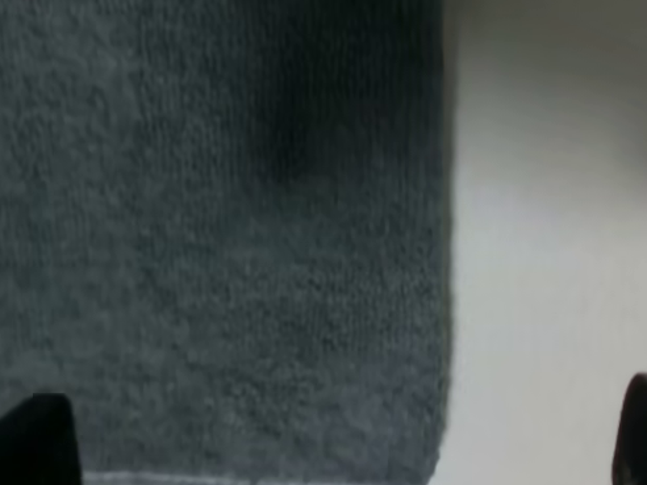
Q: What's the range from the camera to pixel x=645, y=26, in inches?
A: Approximately 6.4 inches.
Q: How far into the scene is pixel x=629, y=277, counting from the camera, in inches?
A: Approximately 6.9 inches.
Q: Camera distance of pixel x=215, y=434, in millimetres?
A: Approximately 196 millimetres.
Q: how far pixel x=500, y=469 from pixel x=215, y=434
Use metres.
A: Approximately 0.069 metres.
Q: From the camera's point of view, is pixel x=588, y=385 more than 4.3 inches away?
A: Yes.
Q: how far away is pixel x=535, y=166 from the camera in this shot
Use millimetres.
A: Approximately 174 millimetres.
